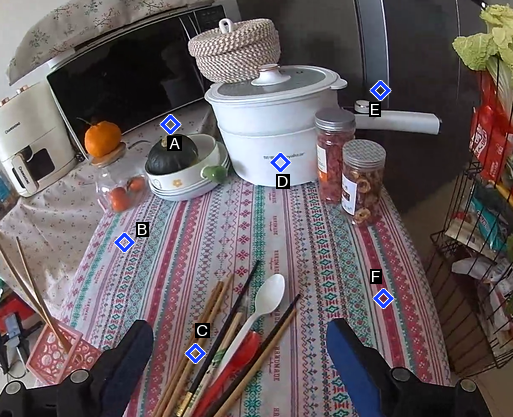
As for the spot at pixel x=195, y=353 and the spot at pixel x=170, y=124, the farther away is the spot at pixel x=170, y=124.
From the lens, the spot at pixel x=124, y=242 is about 440 millimetres away.
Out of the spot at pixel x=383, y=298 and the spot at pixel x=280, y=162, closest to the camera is the spot at pixel x=383, y=298.
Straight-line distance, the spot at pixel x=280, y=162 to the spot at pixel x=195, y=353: 307 millimetres.
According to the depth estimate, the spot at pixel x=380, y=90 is 480 millimetres from the camera.
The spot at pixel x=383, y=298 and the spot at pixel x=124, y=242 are 436 millimetres apart.
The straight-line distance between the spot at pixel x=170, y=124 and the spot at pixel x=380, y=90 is 522 millimetres.
